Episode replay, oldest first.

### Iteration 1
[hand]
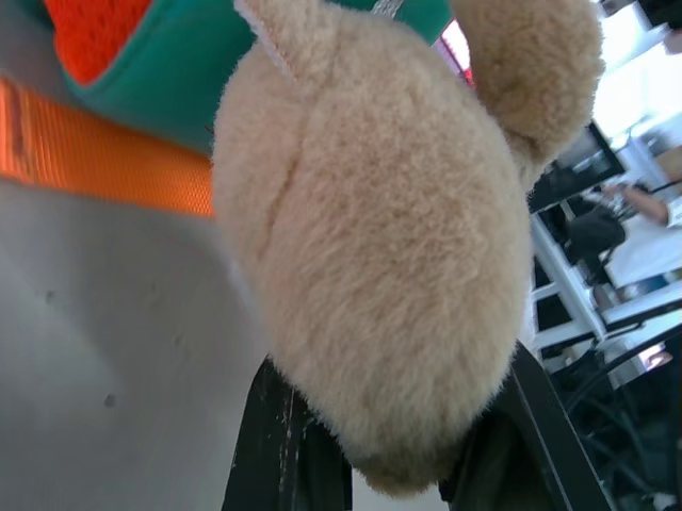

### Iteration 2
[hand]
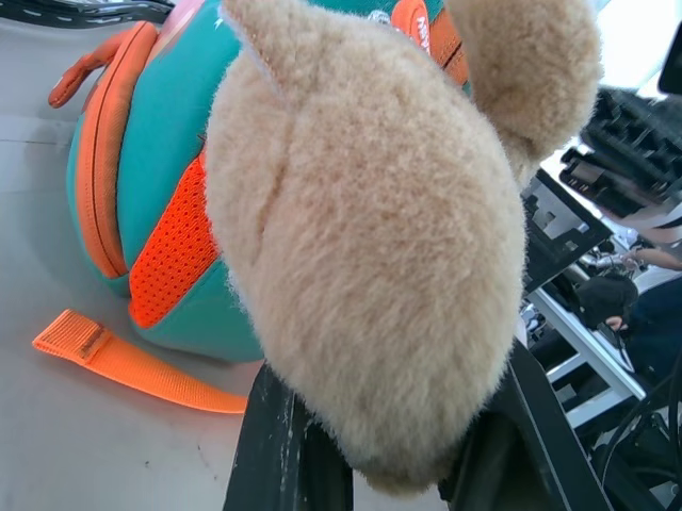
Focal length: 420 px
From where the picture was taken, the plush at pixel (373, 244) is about 5.3 cm away.
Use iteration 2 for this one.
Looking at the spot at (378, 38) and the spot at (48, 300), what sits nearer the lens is the spot at (378, 38).
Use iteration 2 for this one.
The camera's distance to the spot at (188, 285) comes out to 15.5 cm.
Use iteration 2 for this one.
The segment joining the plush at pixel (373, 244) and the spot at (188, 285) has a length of 12.0 cm.
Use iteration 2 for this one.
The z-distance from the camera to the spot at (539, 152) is 7.5 cm.
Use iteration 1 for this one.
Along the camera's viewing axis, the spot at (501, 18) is 7.1 cm out.
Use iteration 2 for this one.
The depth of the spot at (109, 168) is 17.4 cm.
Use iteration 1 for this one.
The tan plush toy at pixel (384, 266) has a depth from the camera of 5.4 cm.
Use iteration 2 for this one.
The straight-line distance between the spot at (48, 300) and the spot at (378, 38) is 16.8 cm.
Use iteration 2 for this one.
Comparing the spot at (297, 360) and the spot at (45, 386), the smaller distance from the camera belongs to the spot at (297, 360).
